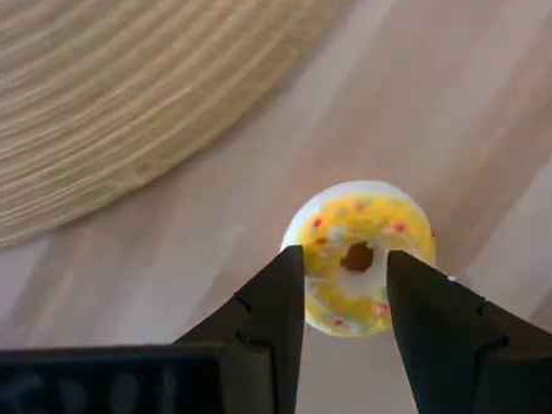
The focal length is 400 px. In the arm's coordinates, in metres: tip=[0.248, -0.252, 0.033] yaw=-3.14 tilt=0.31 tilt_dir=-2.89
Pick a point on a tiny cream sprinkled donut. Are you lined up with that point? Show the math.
Tiny cream sprinkled donut: pixel (362, 221)
Where the gripper would land: (341, 255)
Offset right in the picture ≈ 0.007 m
Offset up in the picture ≈ 0.009 m
Picture right, in the arm's axes = (cos(yaw), sin(yaw)) = (cos(-3.14), sin(-3.14)) = (-1.000, -0.002)
Picture up, in the arm's axes = (-sin(yaw), cos(yaw)) = (0.002, -1.000)
Move = offset right × picture right + offset up × picture up = 0.007 × (-1.000, -0.002) + 0.009 × (0.002, -1.000) = (-0.007, -0.009) m
Target = tip + move = (0.248, -0.252) + (-0.007, -0.009) = (0.241, -0.261) m
Distance to move = √((-0.007)² + (-0.009)²) = 0.011 m
Lined up (within 0.02 m)? 0.011 < 0.02, so yes
